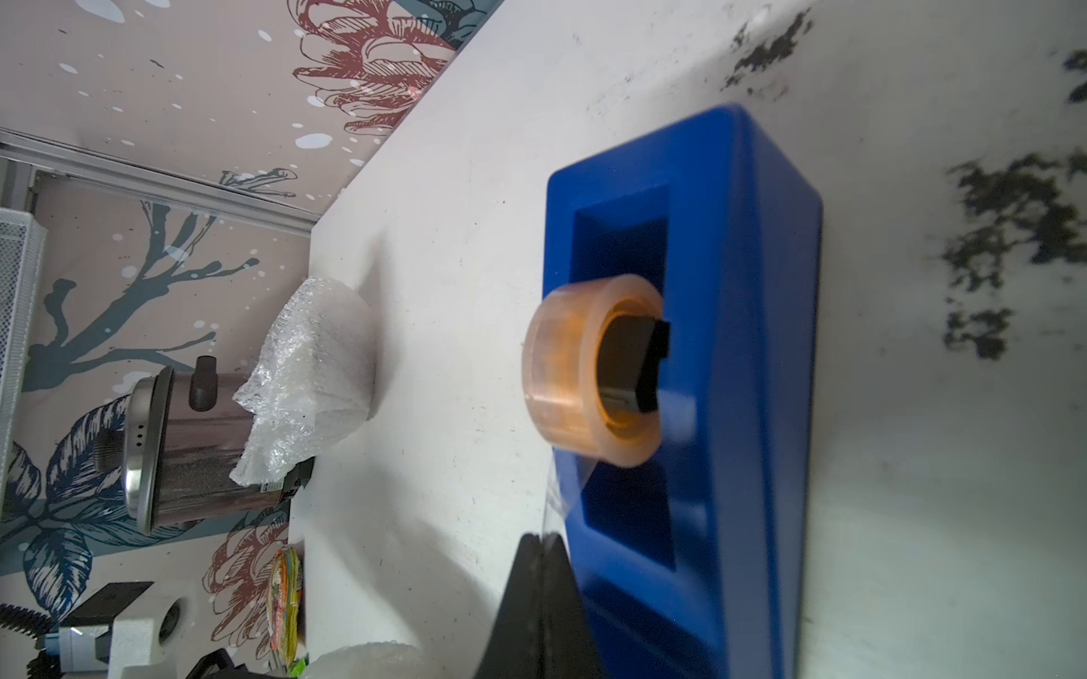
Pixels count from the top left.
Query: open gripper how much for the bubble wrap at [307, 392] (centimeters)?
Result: 11.6
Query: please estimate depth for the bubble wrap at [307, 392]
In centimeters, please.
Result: 32.9
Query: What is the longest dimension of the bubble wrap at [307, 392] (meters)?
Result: 0.199
